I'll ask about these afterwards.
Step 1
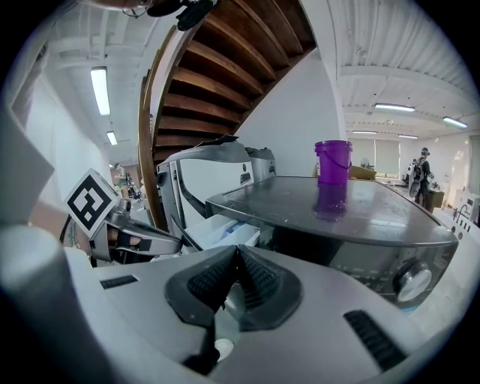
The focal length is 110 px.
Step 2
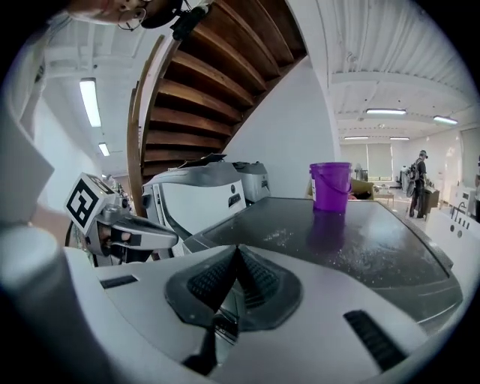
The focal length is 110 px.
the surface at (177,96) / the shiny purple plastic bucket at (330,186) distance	1.29 m.
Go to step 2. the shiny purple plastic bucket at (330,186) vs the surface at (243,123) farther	The surface at (243,123).
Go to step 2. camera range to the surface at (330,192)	0.33 m.
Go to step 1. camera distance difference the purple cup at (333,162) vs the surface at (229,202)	0.07 m.
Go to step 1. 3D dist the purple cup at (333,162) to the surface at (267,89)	1.59 m.
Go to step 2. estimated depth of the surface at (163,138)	1.08 m.
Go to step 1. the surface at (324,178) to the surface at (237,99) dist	1.49 m.
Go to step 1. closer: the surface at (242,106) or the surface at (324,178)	The surface at (324,178).
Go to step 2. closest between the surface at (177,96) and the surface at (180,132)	The surface at (177,96).
